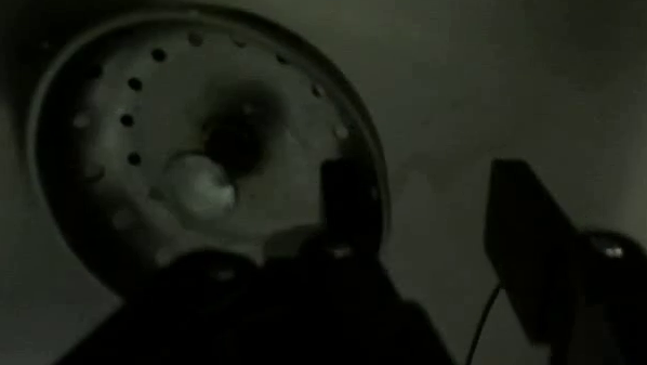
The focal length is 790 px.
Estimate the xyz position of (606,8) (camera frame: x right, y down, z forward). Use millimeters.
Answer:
(94, -58, 267)

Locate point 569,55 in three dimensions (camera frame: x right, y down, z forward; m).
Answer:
(0.083, -0.043, 0.270)

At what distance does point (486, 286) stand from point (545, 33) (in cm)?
9.7

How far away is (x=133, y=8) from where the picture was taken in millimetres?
182

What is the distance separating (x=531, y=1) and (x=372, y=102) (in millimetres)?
63

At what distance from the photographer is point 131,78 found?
17.1cm

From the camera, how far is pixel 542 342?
0.15m

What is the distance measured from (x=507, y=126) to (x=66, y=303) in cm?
15.2

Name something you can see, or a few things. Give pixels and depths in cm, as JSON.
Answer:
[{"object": "plug", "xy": [274, 193], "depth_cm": 18.2}]

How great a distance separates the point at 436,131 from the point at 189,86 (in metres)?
0.10

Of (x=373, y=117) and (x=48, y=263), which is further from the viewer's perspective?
(x=373, y=117)

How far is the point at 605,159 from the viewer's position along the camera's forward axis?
0.999ft

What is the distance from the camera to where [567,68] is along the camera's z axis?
273 mm

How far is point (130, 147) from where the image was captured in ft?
0.59

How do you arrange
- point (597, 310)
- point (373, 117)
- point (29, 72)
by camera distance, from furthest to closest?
point (373, 117), point (29, 72), point (597, 310)

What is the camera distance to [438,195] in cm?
26.6

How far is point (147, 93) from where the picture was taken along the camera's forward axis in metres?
0.17

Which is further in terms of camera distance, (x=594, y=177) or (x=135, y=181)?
(x=594, y=177)
